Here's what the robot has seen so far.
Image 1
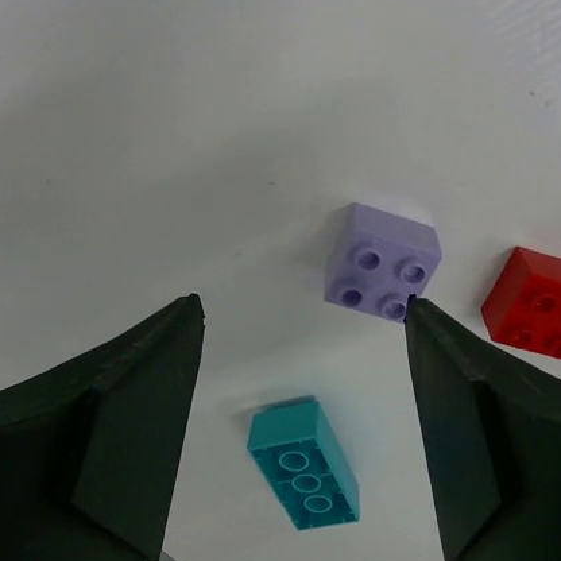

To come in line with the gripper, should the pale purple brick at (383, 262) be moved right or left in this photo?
Left.
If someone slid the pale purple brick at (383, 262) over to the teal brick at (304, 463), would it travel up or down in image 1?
Down.
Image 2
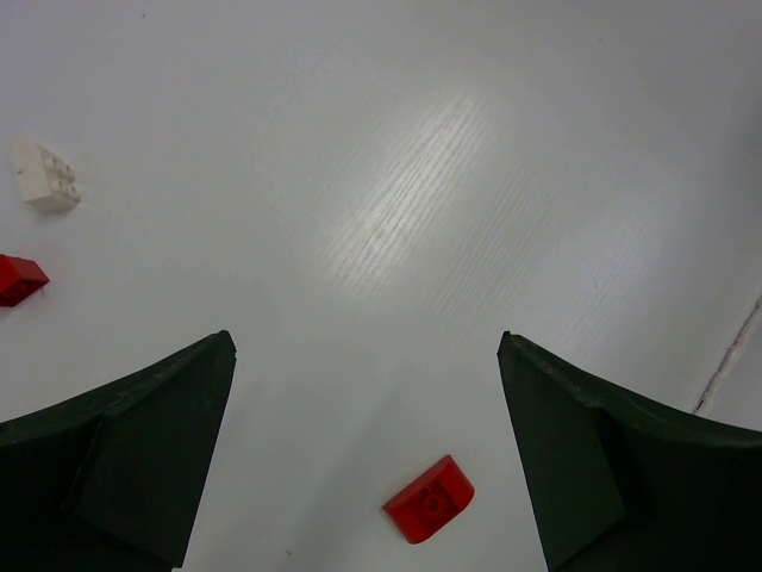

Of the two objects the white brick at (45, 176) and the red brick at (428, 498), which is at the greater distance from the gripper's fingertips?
The white brick.
